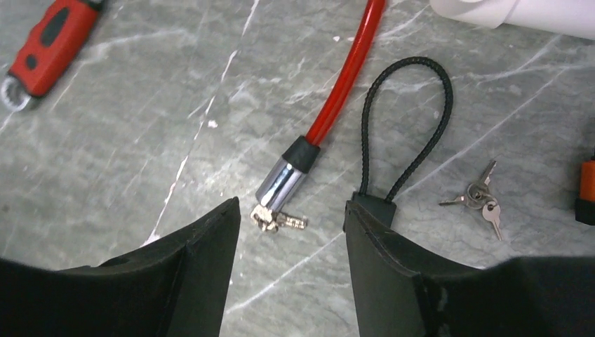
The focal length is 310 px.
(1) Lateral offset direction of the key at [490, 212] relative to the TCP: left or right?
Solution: Right.
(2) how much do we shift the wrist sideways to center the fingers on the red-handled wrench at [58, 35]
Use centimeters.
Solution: 20.2 centimeters to the left.
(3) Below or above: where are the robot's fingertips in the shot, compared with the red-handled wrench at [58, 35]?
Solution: Below.
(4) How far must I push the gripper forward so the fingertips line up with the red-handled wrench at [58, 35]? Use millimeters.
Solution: 167 millimeters.
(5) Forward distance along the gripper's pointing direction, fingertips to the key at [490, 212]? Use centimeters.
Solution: 3.8 centimeters.
